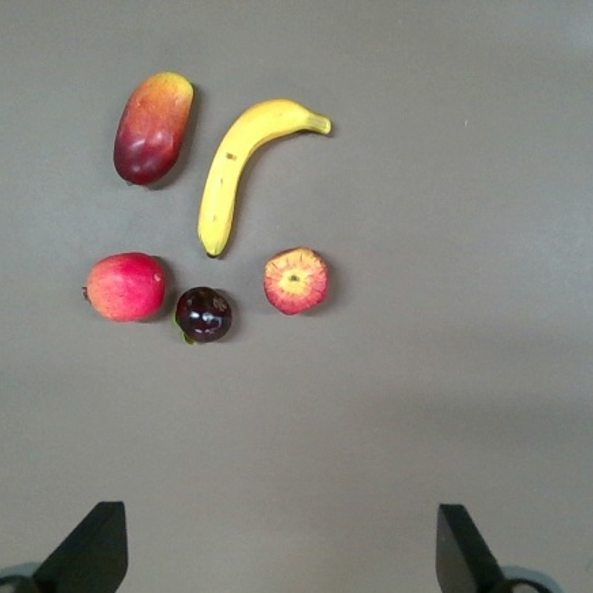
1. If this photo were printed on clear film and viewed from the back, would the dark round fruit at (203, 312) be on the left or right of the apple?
right
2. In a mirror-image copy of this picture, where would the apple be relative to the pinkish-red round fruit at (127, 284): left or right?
left
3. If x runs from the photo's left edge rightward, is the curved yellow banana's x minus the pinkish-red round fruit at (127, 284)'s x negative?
no
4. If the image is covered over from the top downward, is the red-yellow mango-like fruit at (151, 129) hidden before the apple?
yes
